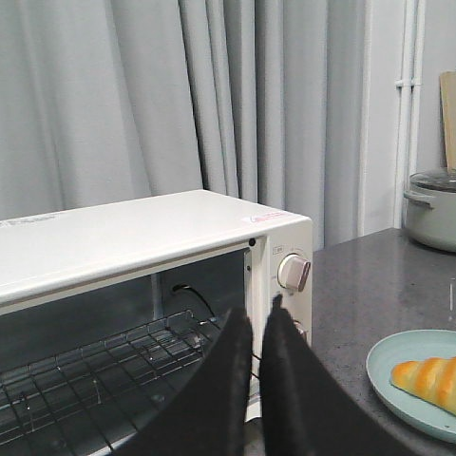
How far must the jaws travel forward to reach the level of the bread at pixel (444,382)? 28.8 centimeters.
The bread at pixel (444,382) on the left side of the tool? No.
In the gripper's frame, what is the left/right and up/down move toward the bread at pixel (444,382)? 19.3 centimeters to the right; 26.1 centimeters down.
